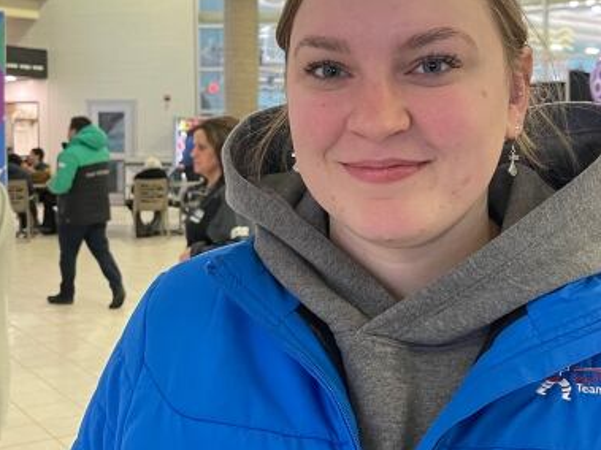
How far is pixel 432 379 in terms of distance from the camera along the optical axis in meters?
1.03

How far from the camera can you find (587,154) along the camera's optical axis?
1.15 m

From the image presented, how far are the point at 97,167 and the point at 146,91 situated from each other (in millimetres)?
12742

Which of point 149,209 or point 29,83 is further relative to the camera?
point 29,83

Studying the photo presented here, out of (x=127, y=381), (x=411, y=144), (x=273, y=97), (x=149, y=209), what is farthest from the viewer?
(x=273, y=97)

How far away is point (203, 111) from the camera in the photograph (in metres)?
20.5

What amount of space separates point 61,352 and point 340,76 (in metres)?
5.97

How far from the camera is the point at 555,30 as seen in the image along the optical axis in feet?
56.3

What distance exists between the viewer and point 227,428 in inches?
39.1

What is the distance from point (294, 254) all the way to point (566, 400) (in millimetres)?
350

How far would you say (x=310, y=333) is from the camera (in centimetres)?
102

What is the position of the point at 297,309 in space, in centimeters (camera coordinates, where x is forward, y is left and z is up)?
(107, 0, -10)

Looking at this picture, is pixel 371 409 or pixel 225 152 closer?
pixel 371 409

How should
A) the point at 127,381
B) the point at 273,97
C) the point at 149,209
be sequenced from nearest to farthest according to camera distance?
the point at 127,381 → the point at 149,209 → the point at 273,97

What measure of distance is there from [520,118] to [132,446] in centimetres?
59

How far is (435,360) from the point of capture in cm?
104

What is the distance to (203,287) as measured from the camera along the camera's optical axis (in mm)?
1120

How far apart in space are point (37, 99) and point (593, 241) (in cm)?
2089

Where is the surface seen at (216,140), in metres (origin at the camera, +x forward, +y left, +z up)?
(4.76, 0.45, 0.46)

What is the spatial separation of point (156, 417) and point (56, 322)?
6.83 meters

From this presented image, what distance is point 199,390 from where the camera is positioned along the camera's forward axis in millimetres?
1022

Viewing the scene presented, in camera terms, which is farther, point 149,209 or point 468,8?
point 149,209

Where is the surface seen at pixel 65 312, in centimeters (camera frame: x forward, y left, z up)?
(798, 206, -76)
